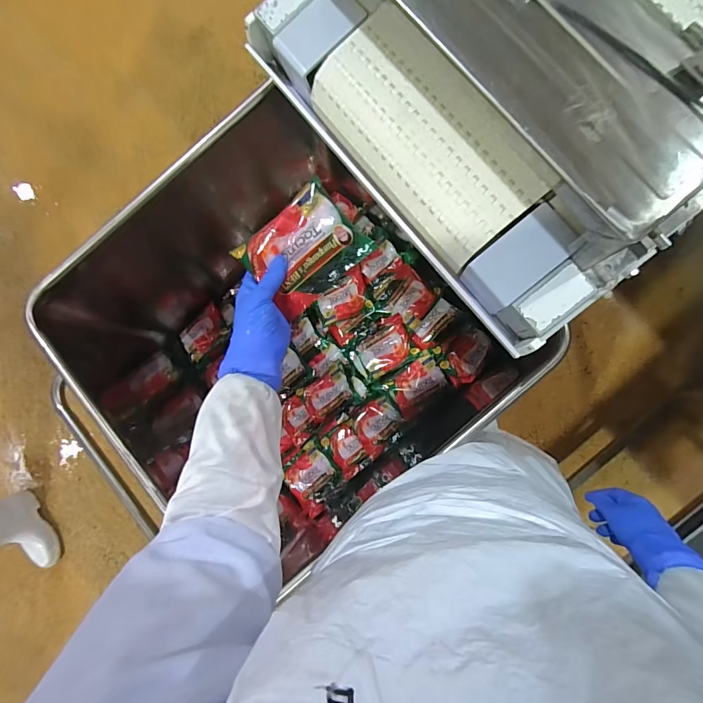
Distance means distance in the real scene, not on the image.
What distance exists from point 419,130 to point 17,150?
73.73 inches

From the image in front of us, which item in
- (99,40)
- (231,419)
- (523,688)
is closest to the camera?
(523,688)

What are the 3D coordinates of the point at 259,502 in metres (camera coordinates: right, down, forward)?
(-0.084, 0.138, 0.367)

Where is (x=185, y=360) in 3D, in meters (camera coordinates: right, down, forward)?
(-0.462, 0.025, 1.114)

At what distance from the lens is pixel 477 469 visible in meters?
0.513

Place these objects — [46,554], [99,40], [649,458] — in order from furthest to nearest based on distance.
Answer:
1. [99,40]
2. [46,554]
3. [649,458]

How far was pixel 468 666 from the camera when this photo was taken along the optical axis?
168 mm

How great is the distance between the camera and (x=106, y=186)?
150.5cm

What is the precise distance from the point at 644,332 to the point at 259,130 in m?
1.228

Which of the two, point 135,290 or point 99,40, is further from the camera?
point 99,40

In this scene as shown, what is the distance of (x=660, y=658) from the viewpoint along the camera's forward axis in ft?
0.545

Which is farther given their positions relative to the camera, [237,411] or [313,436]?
[313,436]

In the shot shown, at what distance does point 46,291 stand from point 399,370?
725 millimetres

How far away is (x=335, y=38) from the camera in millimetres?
503

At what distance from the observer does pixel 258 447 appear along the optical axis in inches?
15.82

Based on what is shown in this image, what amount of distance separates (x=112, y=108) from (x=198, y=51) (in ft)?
1.289

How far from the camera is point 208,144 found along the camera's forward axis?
67.6 centimetres

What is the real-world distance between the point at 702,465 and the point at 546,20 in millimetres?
1308

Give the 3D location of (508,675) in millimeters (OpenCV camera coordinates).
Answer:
(63, 130, 161)

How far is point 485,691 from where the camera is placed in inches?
6.15

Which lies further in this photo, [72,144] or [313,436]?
[72,144]

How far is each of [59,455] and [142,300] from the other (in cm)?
85.0

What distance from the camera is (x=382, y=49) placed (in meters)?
0.476
